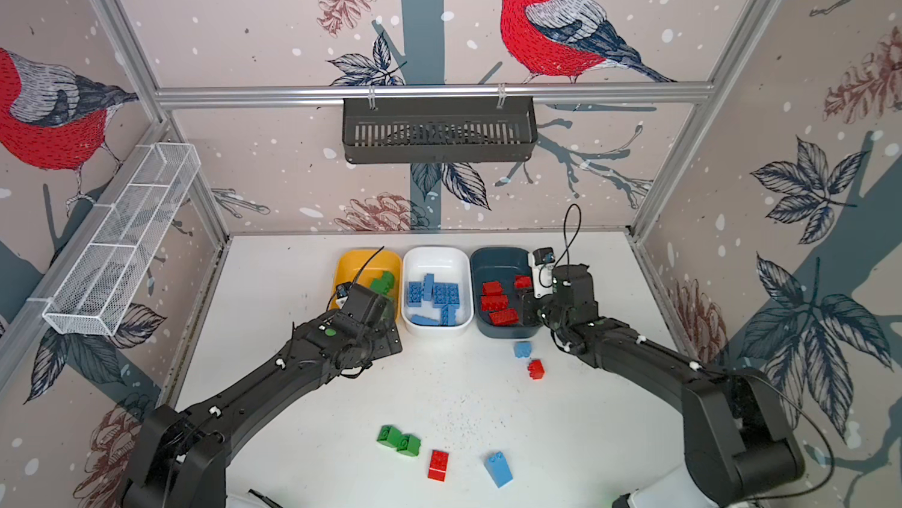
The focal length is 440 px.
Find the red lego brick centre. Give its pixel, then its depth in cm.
(505, 317), 102.8 cm
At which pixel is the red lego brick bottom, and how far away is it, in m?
(437, 469), 0.823 m
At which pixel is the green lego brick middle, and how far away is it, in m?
(389, 435), 0.850 m
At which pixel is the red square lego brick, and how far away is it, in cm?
(490, 288), 107.6 cm
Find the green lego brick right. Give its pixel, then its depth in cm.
(409, 444), 83.7 cm
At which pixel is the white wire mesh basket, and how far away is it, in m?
(88, 301), 0.708 m
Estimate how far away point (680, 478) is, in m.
0.535
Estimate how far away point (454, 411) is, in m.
0.907
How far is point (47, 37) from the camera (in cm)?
68.1
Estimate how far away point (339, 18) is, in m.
0.865
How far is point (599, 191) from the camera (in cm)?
117.9
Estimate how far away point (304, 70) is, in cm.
93.6
